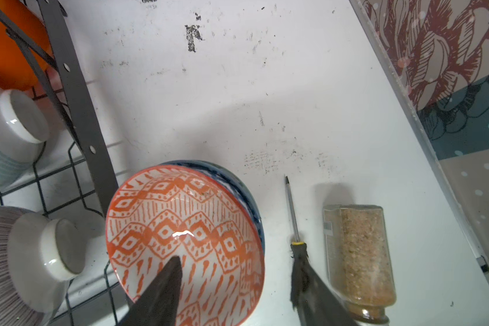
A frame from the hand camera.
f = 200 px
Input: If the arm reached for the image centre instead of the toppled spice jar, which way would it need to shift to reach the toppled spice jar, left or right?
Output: right
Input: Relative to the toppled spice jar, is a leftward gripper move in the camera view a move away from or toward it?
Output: away from
